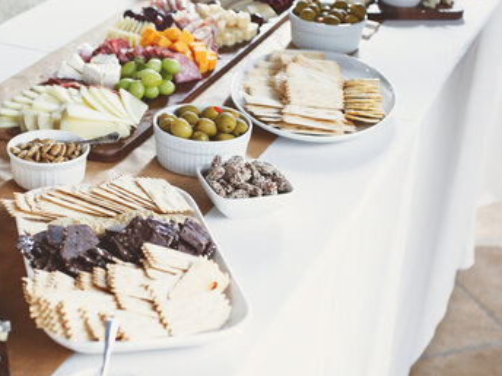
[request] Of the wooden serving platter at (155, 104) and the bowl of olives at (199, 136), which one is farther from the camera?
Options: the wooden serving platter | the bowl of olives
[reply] the wooden serving platter
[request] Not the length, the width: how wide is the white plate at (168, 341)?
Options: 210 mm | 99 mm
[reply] 210 mm
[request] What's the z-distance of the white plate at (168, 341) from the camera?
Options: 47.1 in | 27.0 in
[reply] 47.1 in
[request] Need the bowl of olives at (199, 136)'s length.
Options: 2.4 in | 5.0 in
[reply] 5.0 in
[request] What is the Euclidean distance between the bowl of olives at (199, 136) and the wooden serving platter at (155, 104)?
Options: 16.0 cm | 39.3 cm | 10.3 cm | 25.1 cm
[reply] 25.1 cm
